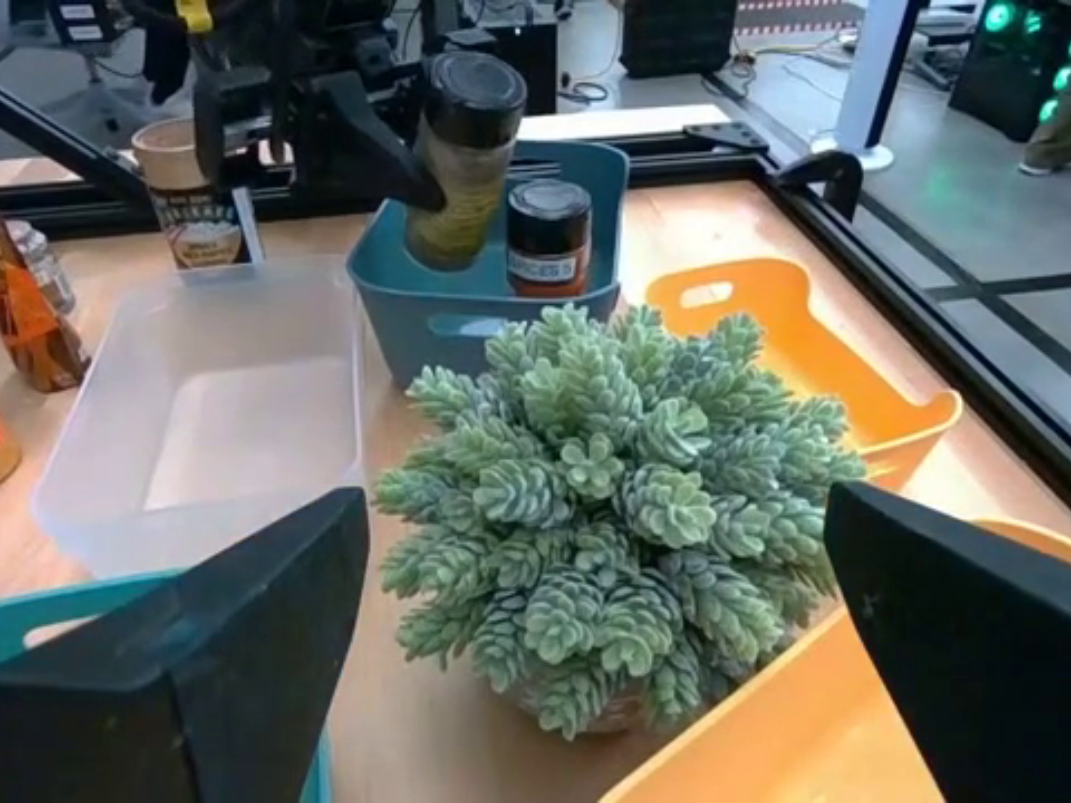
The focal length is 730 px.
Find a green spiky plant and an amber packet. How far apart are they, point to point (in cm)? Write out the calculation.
Green spiky plant: at (614, 565), depth ≈ 19.6 cm
Amber packet: at (39, 335), depth ≈ 40.7 cm
Offset across the image ≈ 30.9 cm
Depth offset = 40.7 - 19.6 = 21.1 cm
Total distance = √(offset across the image² + depth offset²) = √(30.9² + 21.1²) = 37.4 cm
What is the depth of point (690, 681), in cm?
19.6
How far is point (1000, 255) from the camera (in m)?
2.176
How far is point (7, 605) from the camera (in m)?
0.221
